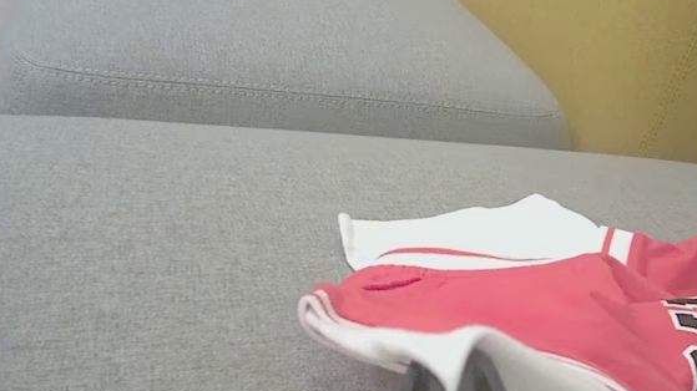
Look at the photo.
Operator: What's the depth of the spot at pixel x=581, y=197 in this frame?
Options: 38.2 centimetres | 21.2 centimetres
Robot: 38.2 centimetres
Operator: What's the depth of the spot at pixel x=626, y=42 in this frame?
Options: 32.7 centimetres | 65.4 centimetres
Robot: 65.4 centimetres
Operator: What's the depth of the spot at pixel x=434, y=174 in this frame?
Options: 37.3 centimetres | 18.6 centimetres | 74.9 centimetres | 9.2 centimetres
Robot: 37.3 centimetres
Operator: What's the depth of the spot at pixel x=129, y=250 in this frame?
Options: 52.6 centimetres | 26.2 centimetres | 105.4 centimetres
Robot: 26.2 centimetres
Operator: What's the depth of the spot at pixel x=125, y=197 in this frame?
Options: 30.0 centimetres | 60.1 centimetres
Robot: 30.0 centimetres
